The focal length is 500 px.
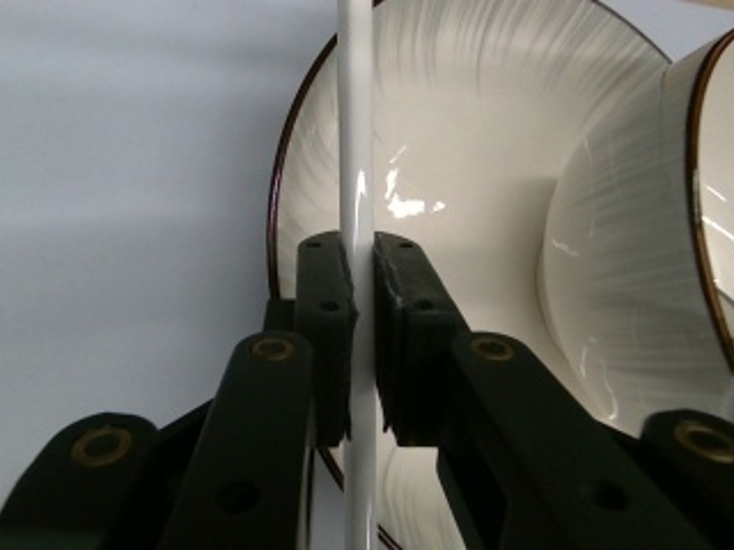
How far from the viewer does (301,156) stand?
110mm

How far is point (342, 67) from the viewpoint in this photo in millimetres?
105

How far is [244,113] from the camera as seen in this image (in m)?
0.14

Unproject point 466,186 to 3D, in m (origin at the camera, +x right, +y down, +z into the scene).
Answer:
(0.031, -0.028, 0.162)

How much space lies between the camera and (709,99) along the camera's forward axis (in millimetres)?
137

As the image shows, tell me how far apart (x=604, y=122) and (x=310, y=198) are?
3.03 inches

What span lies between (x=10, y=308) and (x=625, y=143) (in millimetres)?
143

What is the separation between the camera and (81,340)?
0.11 meters

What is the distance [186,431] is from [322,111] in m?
0.08

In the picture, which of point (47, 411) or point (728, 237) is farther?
point (728, 237)

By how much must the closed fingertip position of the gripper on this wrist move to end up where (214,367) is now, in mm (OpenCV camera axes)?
(-38, 16, 9)

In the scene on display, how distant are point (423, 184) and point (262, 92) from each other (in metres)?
0.06

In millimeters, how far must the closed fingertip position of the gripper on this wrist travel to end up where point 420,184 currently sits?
56

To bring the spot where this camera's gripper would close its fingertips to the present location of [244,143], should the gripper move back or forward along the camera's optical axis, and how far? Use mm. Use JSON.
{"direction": "forward", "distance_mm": 25}

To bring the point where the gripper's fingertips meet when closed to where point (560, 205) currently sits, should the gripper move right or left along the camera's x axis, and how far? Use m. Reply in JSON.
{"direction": "right", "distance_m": 0.050}

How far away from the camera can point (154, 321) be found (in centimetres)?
11.9

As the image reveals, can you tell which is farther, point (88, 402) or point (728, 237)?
point (728, 237)

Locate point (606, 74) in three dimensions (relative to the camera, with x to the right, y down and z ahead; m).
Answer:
(0.084, -0.070, 0.182)

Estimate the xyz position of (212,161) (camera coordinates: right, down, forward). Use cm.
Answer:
(-4.3, -3.1, 13.3)

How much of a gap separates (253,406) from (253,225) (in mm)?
83

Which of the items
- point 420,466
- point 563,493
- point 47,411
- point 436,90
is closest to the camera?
point 563,493

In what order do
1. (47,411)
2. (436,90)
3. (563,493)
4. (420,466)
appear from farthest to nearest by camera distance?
(436,90) > (420,466) > (47,411) > (563,493)

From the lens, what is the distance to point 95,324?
113 millimetres

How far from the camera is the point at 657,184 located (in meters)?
0.10

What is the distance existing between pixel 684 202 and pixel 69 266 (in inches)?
5.12

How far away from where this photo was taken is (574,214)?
12.5 centimetres

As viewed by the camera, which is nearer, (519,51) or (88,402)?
(88,402)
